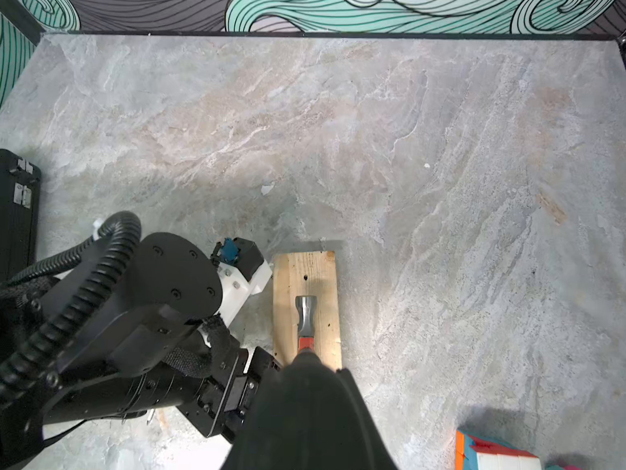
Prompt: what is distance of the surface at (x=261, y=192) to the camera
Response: 42 centimeters, roughly.

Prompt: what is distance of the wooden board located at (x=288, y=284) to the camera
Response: 34 centimeters, roughly.

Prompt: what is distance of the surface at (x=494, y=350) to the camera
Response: 35 centimeters, roughly.

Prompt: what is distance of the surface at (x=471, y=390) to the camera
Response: 33 centimeters, roughly.

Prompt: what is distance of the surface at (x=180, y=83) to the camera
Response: 51 centimeters, roughly.

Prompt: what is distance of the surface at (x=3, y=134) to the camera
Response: 49 centimeters, roughly.

